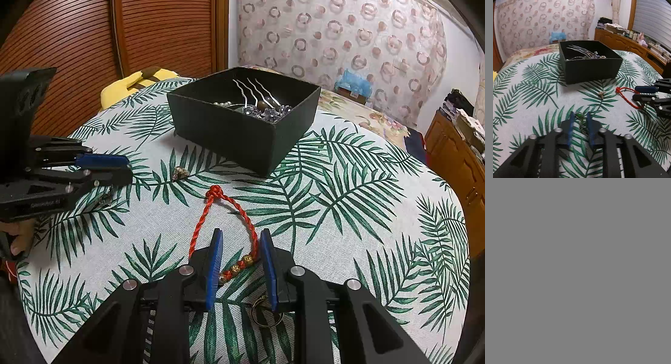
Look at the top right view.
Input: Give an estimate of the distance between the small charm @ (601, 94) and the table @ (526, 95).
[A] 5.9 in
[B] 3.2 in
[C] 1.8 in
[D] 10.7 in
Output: A
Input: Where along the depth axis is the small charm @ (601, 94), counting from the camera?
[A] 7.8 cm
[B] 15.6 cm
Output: B
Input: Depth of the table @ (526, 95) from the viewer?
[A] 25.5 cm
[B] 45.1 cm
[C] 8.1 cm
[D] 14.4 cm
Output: D
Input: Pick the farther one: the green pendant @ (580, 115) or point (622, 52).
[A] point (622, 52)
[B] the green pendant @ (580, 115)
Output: A
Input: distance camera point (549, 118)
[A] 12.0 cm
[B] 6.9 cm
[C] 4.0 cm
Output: A
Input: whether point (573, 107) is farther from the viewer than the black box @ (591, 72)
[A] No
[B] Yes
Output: A
